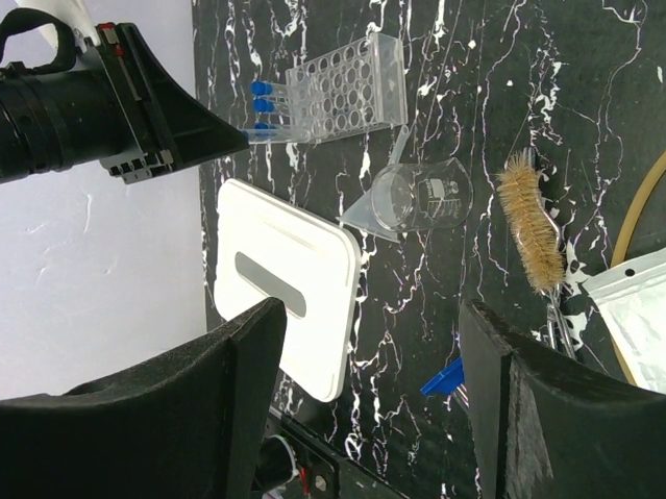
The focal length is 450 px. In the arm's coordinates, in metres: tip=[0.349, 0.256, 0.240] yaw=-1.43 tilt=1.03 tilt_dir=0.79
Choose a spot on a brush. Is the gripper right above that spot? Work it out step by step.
Brush: pixel (534, 229)
Where the gripper would land: (608, 250)
Error right in the picture ~ -0.038 m
Error up in the picture ~ 0.015 m
Picture right, in the arm's axes = (cos(yaw), sin(yaw)) = (cos(-1.43), sin(-1.43)) = (0.140, -0.990)
Picture up, in the arm's axes = (-sin(yaw), cos(yaw)) = (0.990, 0.140)
Move = error right * picture right + error up * picture up = -0.038 * (0.140, -0.990) + 0.015 * (0.990, 0.140) = (0.010, 0.040) m
New position = tip + move = (0.349, 0.256) + (0.010, 0.040) = (0.359, 0.296) m
Distance to move = sqrt(0.010**2 + 0.040**2) = 0.041 m
Lined up (within 0.02 m)? 0.041 >= 0.02, so no
